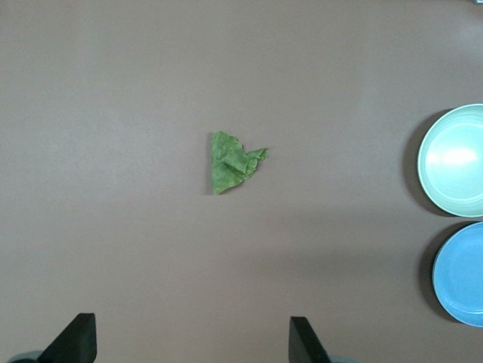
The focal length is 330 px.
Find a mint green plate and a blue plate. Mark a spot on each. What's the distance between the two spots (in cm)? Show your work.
Mint green plate: pixel (454, 159), depth ≈ 59.0 cm
Blue plate: pixel (463, 275), depth ≈ 59.8 cm
Difference across the image ≈ 21.2 cm
Depth difference = 59.8 - 59.0 = 0.8 cm
Straight-line distance = sqrt(difference across the image^2 + depth difference^2) = sqrt(21.2^2 + 0.8^2) = 21.2 cm
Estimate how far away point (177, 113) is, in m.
0.602
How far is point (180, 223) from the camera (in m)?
0.614
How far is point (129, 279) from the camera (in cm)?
62.1
